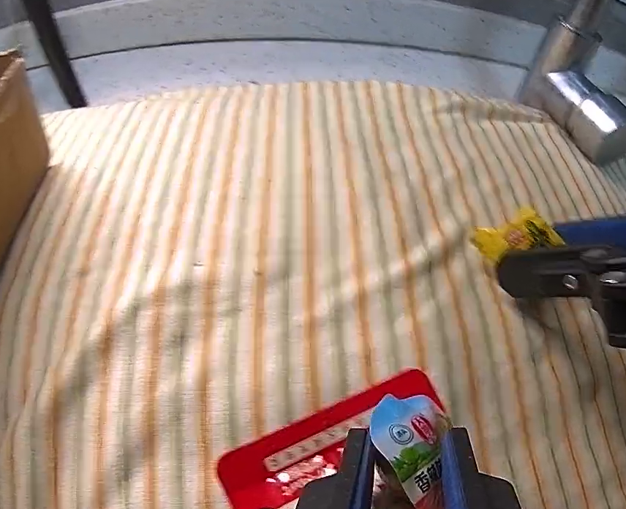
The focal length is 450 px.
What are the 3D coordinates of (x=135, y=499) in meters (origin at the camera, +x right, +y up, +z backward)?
(-0.060, -0.073, -0.120)

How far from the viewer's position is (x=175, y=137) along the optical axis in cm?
22.5

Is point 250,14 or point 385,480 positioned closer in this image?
point 385,480

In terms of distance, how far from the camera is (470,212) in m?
0.199

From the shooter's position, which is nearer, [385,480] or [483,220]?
[385,480]

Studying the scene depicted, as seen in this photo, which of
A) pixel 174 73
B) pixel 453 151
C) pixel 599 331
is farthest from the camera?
pixel 174 73

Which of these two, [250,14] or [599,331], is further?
[250,14]

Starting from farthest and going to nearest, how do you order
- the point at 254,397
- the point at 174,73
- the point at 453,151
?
1. the point at 174,73
2. the point at 453,151
3. the point at 254,397

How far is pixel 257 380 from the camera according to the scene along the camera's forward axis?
5.70 inches

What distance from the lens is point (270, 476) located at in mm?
125

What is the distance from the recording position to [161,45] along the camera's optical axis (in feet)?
1.183

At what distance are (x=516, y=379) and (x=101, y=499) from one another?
15.4 centimetres

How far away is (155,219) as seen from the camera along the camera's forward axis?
7.39 inches

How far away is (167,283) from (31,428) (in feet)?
0.246

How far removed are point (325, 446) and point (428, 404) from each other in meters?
0.036

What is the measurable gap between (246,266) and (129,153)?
0.101m

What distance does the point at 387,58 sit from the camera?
36.5 cm

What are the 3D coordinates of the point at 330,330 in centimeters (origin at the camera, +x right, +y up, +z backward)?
(0.6, -2.7, -15.7)

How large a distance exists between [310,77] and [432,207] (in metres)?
0.184

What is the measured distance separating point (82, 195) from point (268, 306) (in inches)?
4.41

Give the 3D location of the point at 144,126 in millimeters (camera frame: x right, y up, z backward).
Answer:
(-96, 73, -232)

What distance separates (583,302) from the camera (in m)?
0.173

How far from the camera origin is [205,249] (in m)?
0.177
